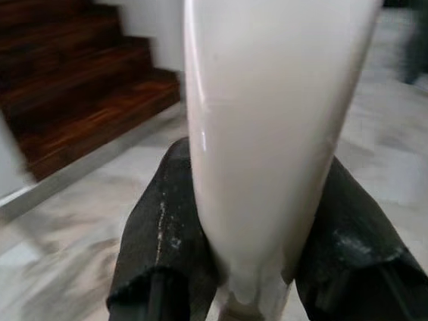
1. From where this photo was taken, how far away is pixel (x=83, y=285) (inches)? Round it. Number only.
36
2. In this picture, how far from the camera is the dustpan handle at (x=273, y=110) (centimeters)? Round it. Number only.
7
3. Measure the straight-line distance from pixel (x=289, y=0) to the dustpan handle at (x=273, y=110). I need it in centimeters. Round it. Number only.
2
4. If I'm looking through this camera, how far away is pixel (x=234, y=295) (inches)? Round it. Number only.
3
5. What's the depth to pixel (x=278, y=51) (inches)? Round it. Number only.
3
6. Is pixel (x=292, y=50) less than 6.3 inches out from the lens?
yep
